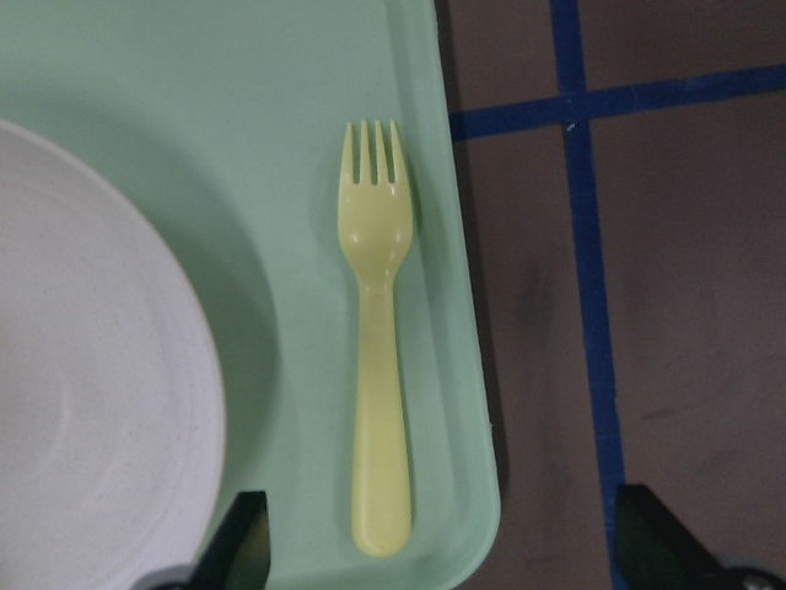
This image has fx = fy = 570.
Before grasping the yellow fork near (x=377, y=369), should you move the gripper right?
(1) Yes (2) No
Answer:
2
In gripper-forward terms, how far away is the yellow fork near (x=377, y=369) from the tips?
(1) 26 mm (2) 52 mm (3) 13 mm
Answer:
2
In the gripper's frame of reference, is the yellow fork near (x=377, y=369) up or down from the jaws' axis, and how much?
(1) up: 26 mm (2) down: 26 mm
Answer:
1
